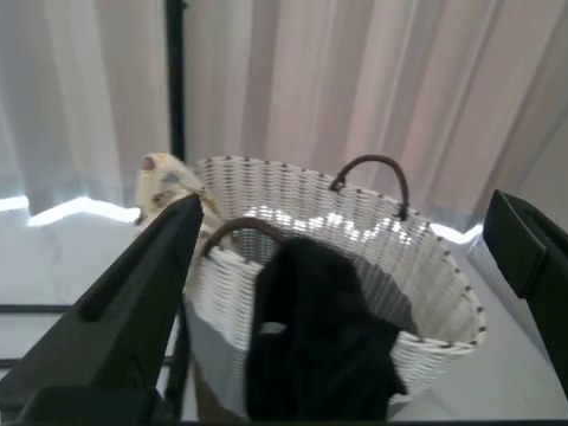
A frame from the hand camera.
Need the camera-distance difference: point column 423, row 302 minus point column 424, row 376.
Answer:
15.7 cm farther.
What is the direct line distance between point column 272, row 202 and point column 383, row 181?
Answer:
Roughly 60.9 cm.
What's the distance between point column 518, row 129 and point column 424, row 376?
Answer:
Approximately 100.1 cm.
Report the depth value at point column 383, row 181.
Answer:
The depth is 123.8 cm.
